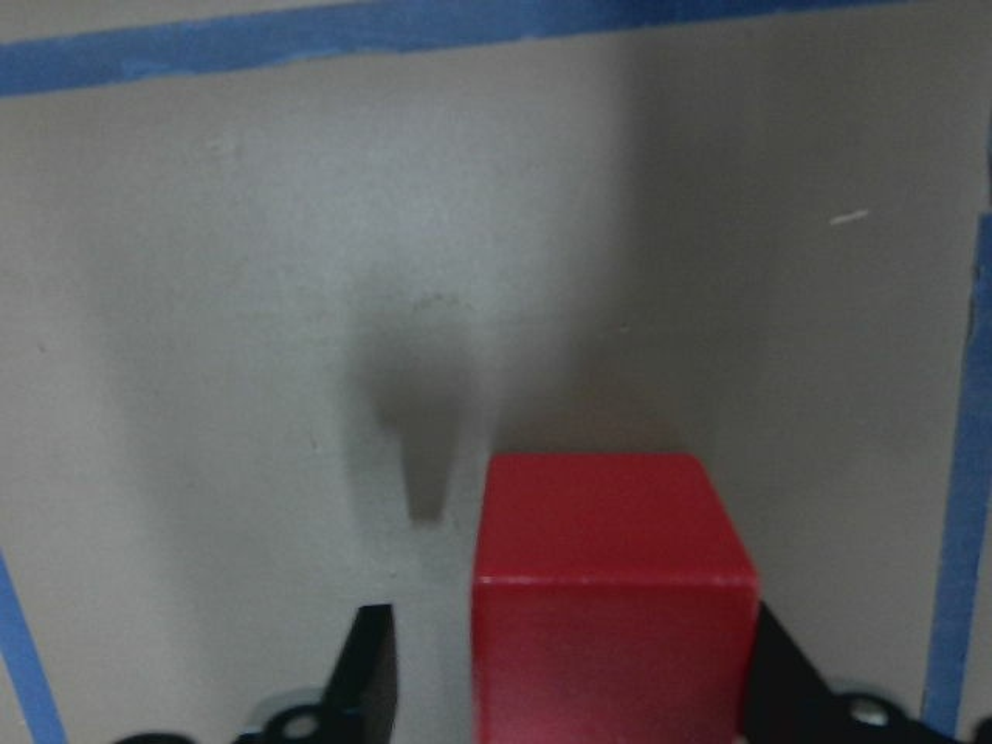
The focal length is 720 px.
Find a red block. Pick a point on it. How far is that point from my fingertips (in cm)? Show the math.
Where the fingertips would meet: pixel (555, 632), depth ≈ 16.0 cm
Red block: pixel (614, 588), depth ≈ 11.9 cm
Ahead = object depth - fingertip depth = 11.9 - 16.0 = -4.1 cm
Right of the fingertips ≈ 0.7 cm
Down from the fingertips ≈ -2.2 cm
Total distance = sqrt(ahead^2 + right^2 + down^2) = sqrt((-4.1)^2 + 0.7^2 + (-2.2)^2) = 4.7 cm
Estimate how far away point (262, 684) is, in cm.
19.0
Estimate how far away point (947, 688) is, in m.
0.185
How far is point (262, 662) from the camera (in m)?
0.187
